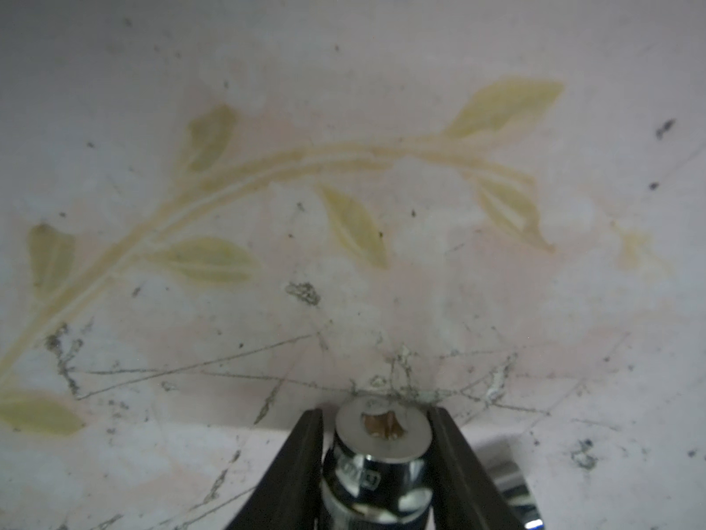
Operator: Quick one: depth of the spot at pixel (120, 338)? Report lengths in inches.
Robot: Estimated at 3.8 in.
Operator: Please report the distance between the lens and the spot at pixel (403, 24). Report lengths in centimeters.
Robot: It's about 6.8 cm away.
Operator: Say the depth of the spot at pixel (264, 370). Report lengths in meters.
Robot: That's 0.096 m.
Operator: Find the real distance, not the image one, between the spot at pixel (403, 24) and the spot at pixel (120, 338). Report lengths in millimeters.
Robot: 114 mm or so.
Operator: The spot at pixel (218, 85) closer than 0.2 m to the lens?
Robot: yep
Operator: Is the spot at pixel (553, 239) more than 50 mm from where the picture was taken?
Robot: yep
